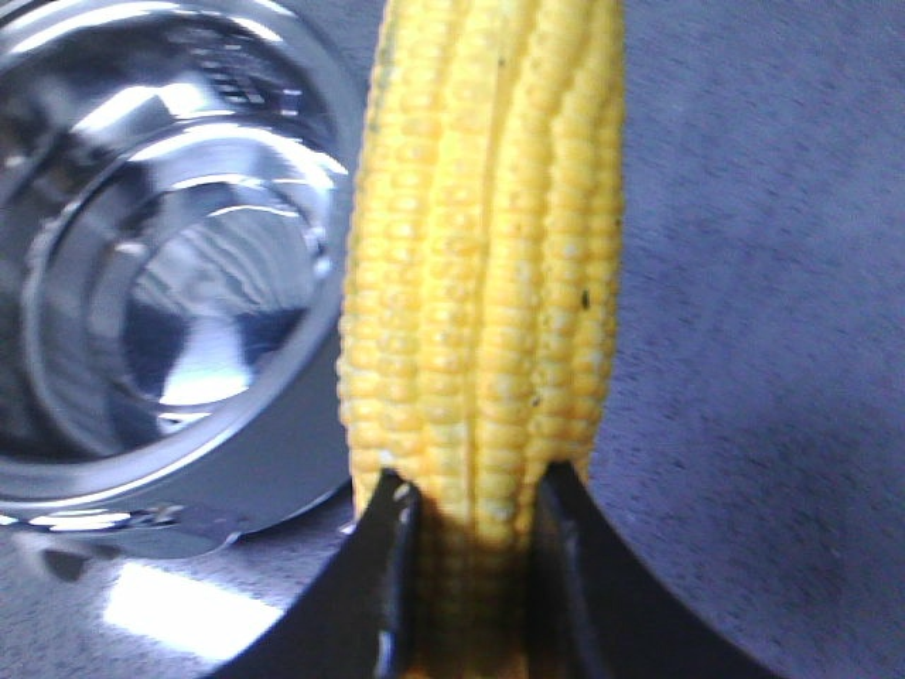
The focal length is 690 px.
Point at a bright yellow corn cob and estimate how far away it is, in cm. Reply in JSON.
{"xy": [478, 324], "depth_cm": 10.8}
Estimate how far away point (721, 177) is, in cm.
38.4
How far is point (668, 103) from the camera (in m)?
0.405
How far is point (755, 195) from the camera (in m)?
0.377
